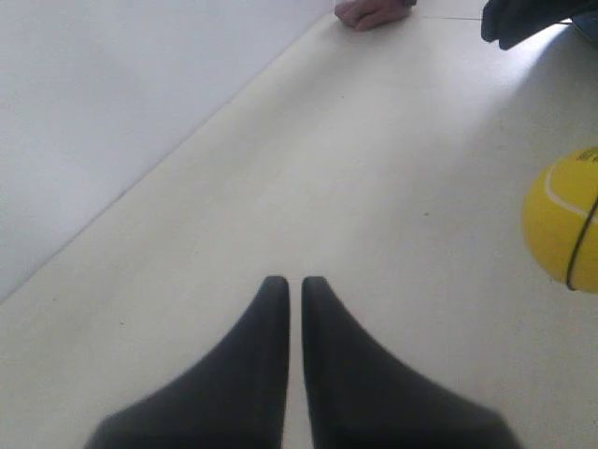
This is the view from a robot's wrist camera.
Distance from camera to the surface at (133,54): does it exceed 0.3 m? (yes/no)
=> yes
